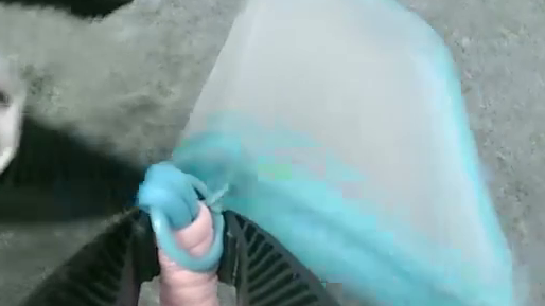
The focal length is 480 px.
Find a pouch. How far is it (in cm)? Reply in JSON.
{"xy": [346, 159], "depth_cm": 24.3}
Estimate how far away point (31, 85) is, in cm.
24.4
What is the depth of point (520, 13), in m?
0.362
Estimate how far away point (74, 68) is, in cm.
25.1
